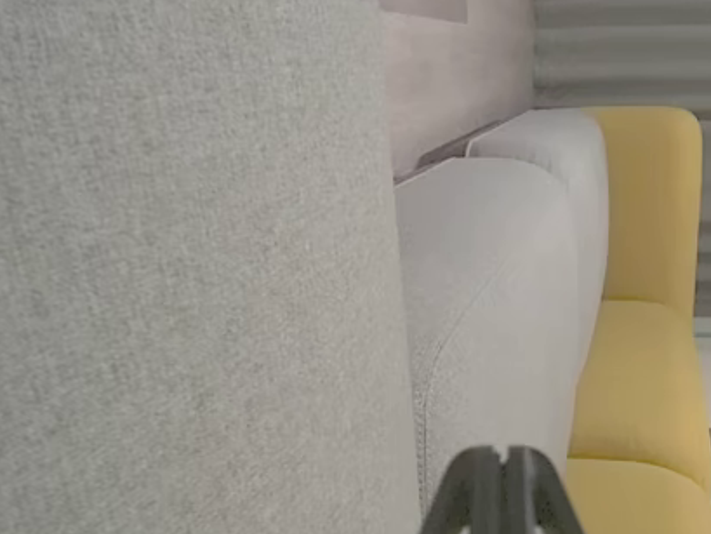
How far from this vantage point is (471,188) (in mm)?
1247

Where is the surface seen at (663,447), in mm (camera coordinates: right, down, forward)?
(659, 382, 1717)

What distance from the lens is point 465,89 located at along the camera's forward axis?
7.688ft

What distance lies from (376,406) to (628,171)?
2.625 m

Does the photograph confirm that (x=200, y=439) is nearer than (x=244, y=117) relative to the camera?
Yes

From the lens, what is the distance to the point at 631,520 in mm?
1433

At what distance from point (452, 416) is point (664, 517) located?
0.980 m

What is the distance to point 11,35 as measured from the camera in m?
0.178

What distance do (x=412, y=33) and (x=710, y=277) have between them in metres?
2.343

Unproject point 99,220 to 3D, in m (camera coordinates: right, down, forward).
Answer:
(-0.054, -0.009, 0.197)

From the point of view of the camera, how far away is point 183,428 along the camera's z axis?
21.8 centimetres

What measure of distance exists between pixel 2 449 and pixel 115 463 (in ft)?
0.106

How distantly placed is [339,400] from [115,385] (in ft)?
0.455

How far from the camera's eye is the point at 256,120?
0.888 ft

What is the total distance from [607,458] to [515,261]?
2.980 ft

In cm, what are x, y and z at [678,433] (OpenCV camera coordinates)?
(72.1, 36.5, 178.5)

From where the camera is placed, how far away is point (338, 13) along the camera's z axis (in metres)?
0.352

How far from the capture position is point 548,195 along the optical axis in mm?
1430

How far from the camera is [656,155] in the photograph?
2775mm
